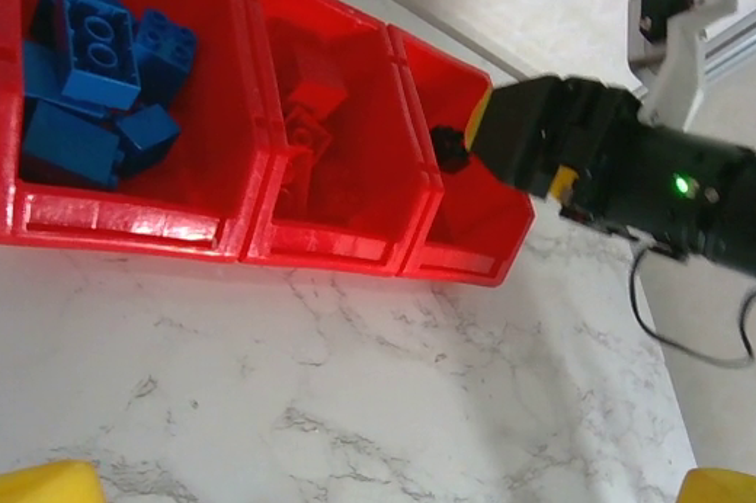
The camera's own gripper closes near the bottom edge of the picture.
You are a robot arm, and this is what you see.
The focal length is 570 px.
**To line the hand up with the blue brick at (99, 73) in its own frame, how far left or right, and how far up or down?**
left: 14.2 cm and up: 4.1 cm

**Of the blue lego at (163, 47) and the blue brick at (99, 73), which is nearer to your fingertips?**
blue brick

